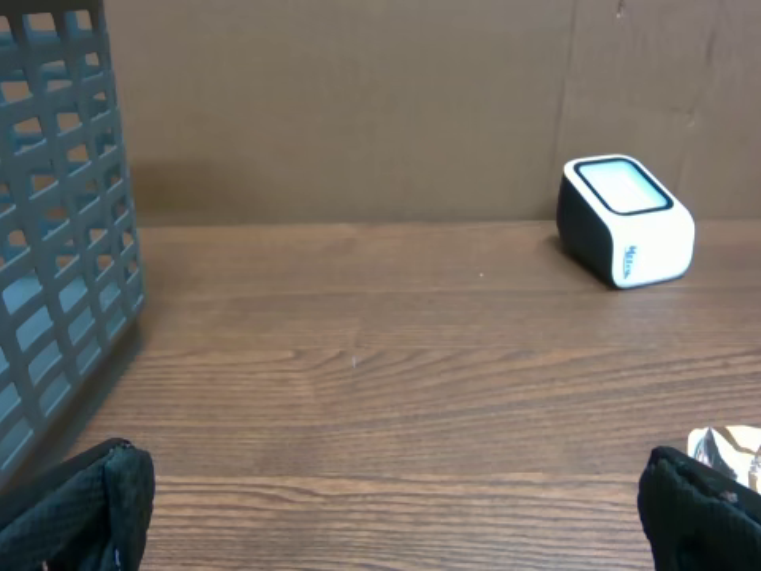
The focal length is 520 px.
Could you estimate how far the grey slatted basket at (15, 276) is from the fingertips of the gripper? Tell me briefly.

That's about 24.6 cm.

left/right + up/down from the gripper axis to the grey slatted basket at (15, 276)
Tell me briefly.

Shift 18.6 cm to the left and 3.4 cm down.

